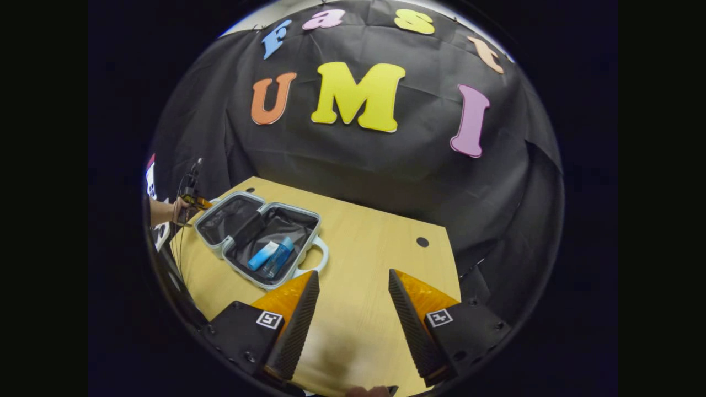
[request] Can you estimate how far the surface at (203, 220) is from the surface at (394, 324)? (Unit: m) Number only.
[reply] 0.725
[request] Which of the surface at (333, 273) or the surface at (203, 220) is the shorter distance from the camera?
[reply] surface at (333, 273)
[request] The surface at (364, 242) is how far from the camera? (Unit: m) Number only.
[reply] 0.536
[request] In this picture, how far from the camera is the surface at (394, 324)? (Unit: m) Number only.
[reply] 0.290
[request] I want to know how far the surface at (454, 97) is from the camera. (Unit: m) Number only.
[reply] 0.438
